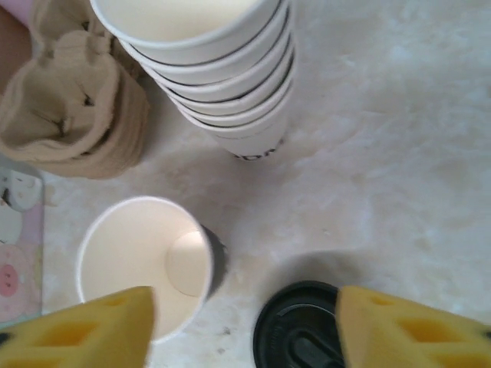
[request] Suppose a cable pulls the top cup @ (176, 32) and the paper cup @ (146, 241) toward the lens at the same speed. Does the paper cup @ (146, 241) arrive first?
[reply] no
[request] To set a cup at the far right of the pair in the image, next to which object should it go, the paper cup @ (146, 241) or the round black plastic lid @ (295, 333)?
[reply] the round black plastic lid
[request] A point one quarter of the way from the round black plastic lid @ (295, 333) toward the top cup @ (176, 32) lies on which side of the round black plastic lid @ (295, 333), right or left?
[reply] left
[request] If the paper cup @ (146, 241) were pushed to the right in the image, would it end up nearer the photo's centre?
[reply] yes
